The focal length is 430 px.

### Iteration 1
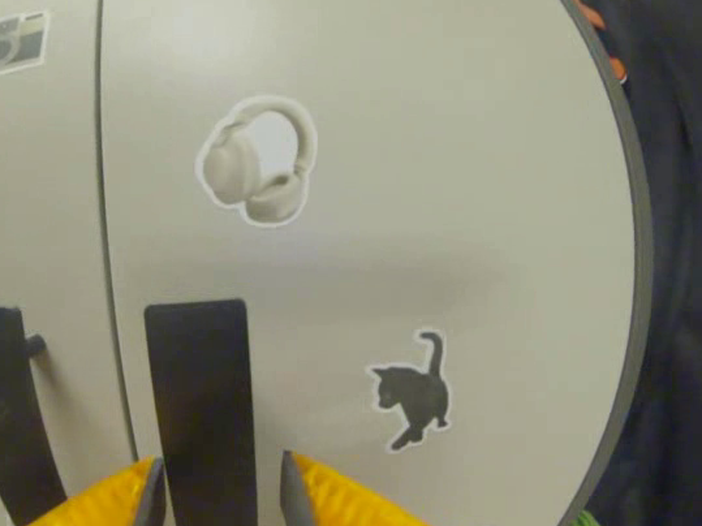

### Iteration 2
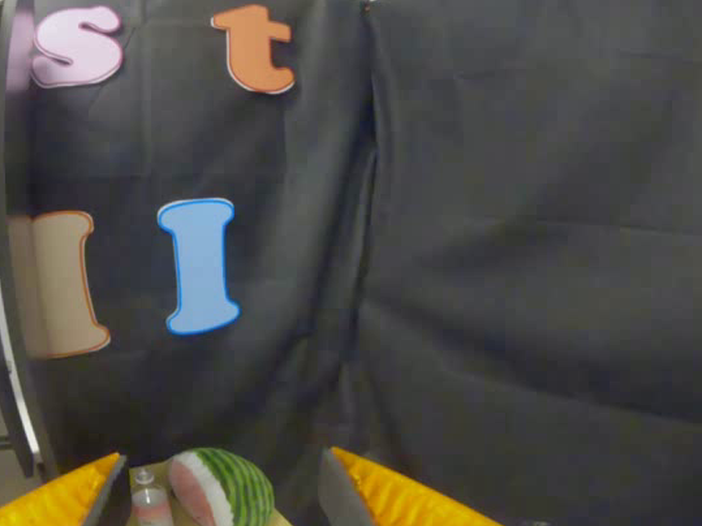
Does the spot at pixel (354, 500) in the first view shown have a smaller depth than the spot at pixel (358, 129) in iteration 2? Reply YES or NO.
YES.

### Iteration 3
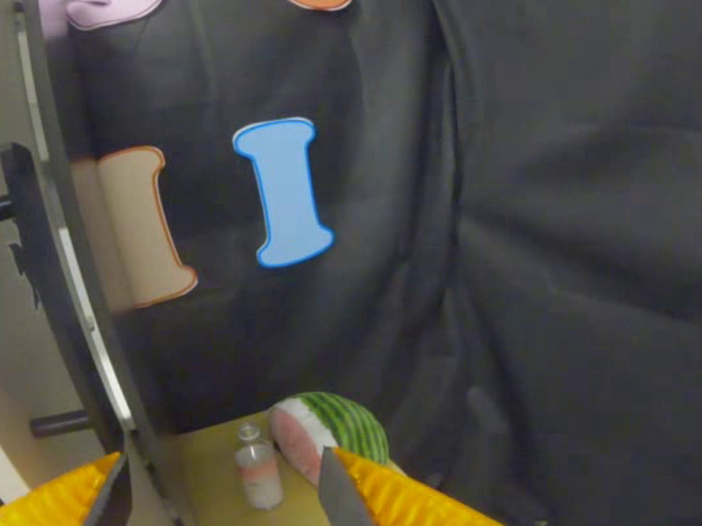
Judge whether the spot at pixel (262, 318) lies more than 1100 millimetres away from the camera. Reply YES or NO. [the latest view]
NO.
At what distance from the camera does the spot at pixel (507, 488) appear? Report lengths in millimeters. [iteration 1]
Roughly 176 millimetres.
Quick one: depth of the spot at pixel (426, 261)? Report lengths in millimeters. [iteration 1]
Roughly 157 millimetres.
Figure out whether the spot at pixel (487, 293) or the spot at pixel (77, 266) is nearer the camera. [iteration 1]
The spot at pixel (77, 266).
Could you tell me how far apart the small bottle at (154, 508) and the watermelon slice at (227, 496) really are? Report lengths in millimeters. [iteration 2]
Roughly 123 millimetres.
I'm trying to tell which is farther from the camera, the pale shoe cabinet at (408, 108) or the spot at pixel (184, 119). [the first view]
The pale shoe cabinet at (408, 108).
